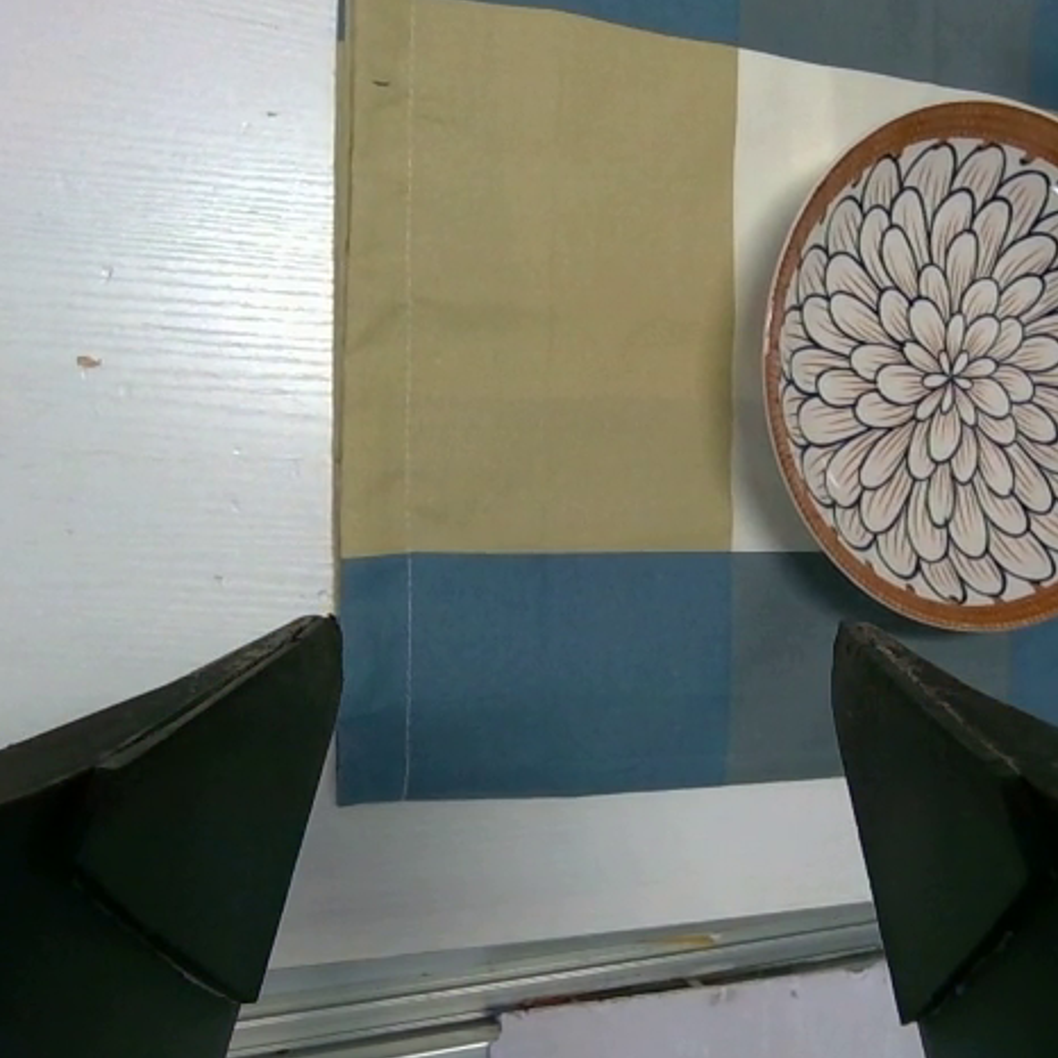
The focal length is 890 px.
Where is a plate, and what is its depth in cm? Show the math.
Location: (981, 371)
Edges: (978, 103), (978, 627)
Size in pixels = 627 - 103 = 524 px
True size ≈ 20.4 cm
Distance from the camera = focal length * true size / size in pixels = 890 * 20.4 / 524 = 34.6 cm
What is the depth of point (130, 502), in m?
0.289
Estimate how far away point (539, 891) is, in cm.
33.9
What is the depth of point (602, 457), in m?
0.334
